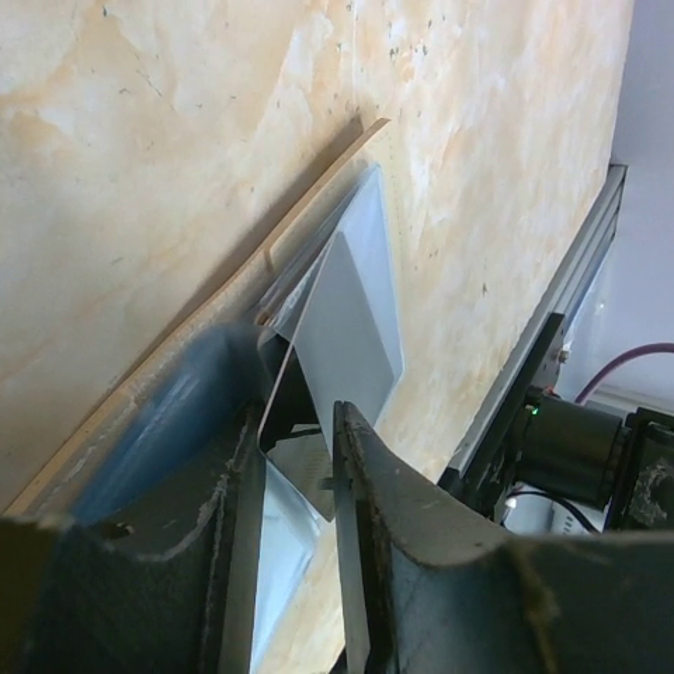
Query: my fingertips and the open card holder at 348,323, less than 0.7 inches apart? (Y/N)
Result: N
